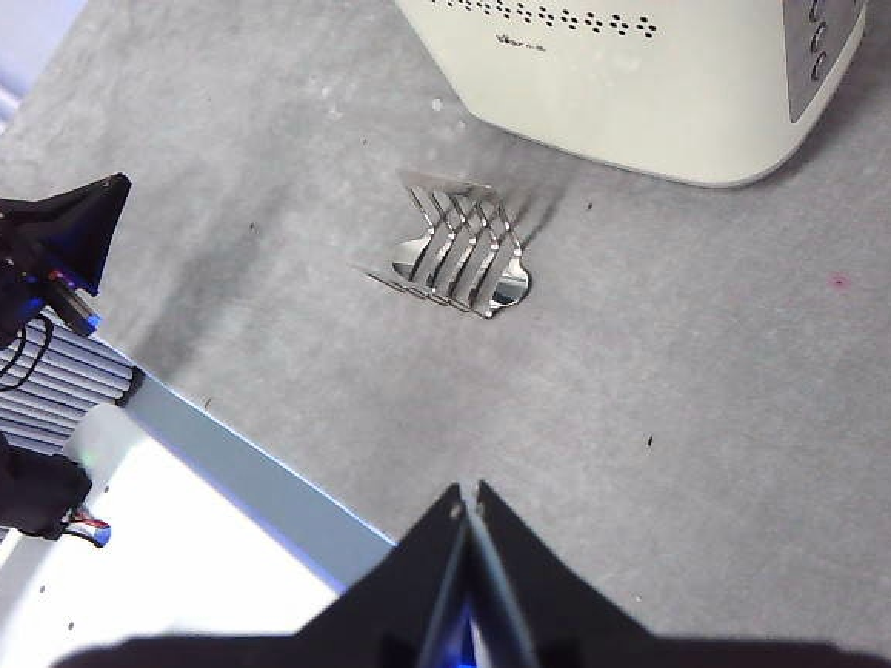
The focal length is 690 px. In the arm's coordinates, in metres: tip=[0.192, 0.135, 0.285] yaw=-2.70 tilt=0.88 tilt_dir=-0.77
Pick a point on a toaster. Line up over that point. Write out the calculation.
Toaster: pixel (657, 63)
Where the gripper would land: (673, 640)
Offset right in the picture: about 0.036 m, after correcting for the viewing angle (in raw pixels, the point is left of the landing spot)
Offset up in the picture: about 0.244 m
Picture right, in the arm's axes = (cos(yaw), sin(yaw)) = (cos(-2.70), sin(-2.70)) = (-0.904, -0.427)
Picture up, in the arm's axes = (-sin(yaw), cos(yaw)) = (0.427, -0.904)
Move = offset right * picture right + offset up * picture up = 0.036 * (-0.904, -0.427) + 0.244 * (0.427, -0.904) = (0.072, -0.236) m
Target = tip + move = (0.192, 0.135) + (0.072, -0.236) = (0.264, -0.101) m
Length of the move = sqrt(0.072^2 + (-0.236)^2) = 0.247 m
Already lined up (within 0.02 m)? 0.247 >= 0.02, so no
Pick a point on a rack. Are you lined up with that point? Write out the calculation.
Rack: pixel (460, 251)
Where the gripper would land: (673, 640)
Offset right in the picture: about -0.118 m
Offset up in the picture: about 0.260 m
Picture right, in the arm's axes = (cos(yaw), sin(yaw)) = (cos(-2.70), sin(-2.70)) = (-0.904, -0.427)
Picture up, in the arm's axes = (-sin(yaw), cos(yaw)) = (0.427, -0.904)
Move = offset right * picture right + offset up * picture up = -0.118 * (-0.904, -0.427) + 0.260 * (0.427, -0.904) = (0.218, -0.185) m
Target = tip + move = (0.192, 0.135) + (0.218, -0.185) = (0.410, -0.050) m
Length of the move = sqrt(0.218^2 + (-0.185)^2) = 0.286 m
Lined up (within 0.02 m)? 0.286 >= 0.02, so no
